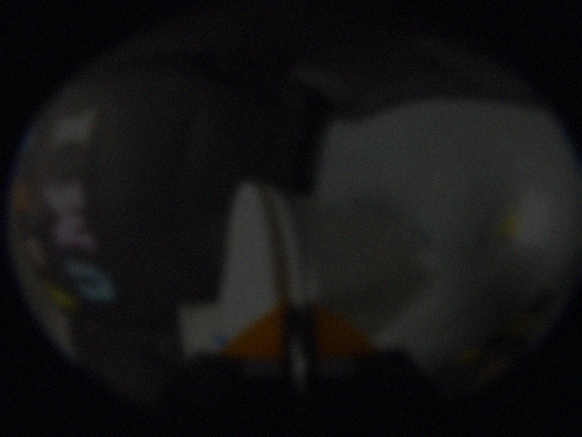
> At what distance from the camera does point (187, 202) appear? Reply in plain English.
In camera coordinates, point (187, 202) has a depth of 0.734 metres.
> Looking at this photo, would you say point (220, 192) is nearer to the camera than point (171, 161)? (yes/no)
no
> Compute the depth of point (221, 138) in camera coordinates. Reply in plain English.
The estimated depth of point (221, 138) from the camera is 0.694 metres.
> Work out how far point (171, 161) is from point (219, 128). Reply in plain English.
The actual distance between point (171, 161) and point (219, 128) is close to 0.241 metres.
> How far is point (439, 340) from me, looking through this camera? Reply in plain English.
The depth at point (439, 340) is 0.257 metres.
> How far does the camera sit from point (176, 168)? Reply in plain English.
From the viewpoint of this photo, point (176, 168) is 0.650 metres away.
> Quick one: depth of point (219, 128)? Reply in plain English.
Point (219, 128) sits 0.668 metres from the camera.
